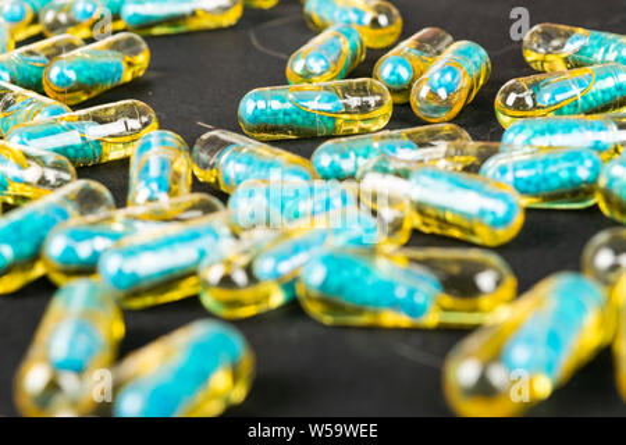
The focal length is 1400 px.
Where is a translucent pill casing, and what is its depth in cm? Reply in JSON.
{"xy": [406, 287], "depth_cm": 12.2}
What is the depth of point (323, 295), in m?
0.123
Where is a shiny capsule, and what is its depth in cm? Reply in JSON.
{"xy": [113, 228], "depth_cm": 13.2}
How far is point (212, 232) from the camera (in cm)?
13.0
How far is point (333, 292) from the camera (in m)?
0.123
